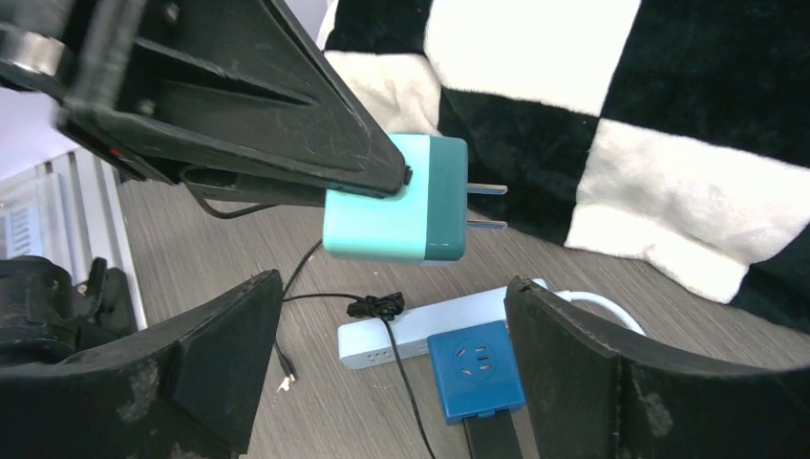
With pixel x growing to the right, is the gripper's x-coordinate larger or smaller than the pale power strip's in the camera image?
Smaller.

In a nearest-first ordering of the pale power strip and the teal plug by distance from the camera, would placing the teal plug first be correct or wrong?
Correct.

Making a collage where they overlap and the real depth order is kept, which of the teal plug or the pale power strip goes in front?
The teal plug.

If the robot must leave behind whichever item appears nearer the bottom of the photo, which of the pale power strip or the teal plug does it take?
The teal plug.

